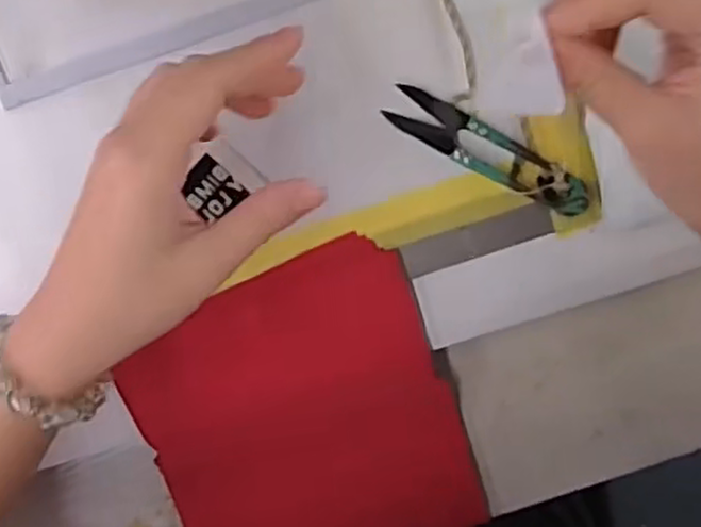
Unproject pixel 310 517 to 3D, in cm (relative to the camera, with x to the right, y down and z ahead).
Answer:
(-2.1, 13.4, 40.3)

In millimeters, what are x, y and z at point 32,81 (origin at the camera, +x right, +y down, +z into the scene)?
(-151, -86, 363)

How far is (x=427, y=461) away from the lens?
0.401m

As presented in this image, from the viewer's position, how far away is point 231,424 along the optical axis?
0.392 m

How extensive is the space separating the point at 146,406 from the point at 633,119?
0.258 meters

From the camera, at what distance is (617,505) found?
1.891ft

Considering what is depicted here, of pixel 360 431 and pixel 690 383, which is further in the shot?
pixel 690 383

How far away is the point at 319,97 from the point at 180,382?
0.156 metres

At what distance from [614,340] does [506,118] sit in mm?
138

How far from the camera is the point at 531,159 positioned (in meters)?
0.381

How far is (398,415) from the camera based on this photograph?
1.304 feet

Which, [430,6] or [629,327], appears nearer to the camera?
[430,6]

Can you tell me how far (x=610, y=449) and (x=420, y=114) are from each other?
0.215 meters

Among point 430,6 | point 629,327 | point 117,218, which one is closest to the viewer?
point 117,218

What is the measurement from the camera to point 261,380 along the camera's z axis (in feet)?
1.271

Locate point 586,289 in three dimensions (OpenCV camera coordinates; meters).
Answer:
(0.122, 0.014, 0.408)

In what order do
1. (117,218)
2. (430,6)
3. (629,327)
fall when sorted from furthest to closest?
1. (629,327)
2. (430,6)
3. (117,218)

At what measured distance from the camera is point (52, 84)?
365mm

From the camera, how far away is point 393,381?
0.394 metres

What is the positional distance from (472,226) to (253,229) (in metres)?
0.137

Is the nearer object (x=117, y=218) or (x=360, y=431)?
(x=117, y=218)

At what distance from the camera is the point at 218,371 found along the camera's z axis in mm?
383

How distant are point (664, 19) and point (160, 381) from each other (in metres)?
0.268
